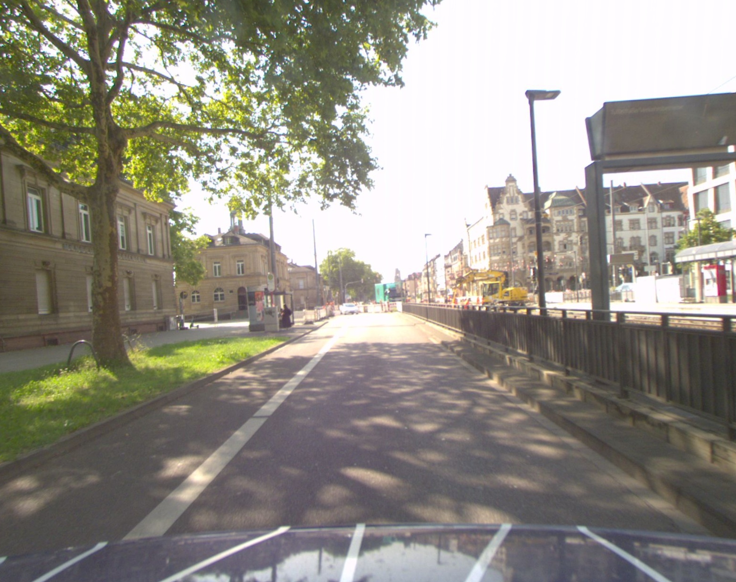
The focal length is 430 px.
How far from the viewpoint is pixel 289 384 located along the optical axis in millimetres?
8928

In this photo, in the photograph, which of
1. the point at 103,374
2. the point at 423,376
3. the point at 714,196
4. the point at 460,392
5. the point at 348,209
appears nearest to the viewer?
the point at 460,392

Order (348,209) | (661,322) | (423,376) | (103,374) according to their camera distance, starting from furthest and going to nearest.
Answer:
(661,322) → (348,209) → (103,374) → (423,376)

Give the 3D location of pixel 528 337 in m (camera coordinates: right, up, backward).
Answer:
(2.78, -0.81, -7.51)

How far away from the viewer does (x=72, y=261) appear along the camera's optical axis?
72.3ft

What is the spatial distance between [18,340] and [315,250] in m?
44.0

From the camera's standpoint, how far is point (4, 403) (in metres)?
7.71

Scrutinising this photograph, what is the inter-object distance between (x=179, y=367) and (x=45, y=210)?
50.7 feet

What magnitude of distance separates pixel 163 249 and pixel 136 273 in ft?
14.9

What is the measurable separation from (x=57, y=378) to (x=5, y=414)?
364 cm

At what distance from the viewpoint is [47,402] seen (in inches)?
308

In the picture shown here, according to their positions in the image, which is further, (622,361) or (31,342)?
(31,342)

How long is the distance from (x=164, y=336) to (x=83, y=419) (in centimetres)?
1986

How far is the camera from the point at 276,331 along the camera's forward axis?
81.7 ft

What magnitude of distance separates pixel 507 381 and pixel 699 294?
843 inches

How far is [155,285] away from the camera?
30.7 m

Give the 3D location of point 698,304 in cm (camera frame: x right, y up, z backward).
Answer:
(1688, -71, -2223)

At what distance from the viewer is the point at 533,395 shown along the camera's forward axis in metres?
6.39

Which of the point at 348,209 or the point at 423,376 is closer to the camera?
the point at 423,376

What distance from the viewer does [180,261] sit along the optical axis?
1576 inches

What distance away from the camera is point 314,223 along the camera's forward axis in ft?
200

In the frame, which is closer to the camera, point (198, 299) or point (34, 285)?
point (34, 285)

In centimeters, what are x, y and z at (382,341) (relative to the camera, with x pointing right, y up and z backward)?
(54, -194, -1632)
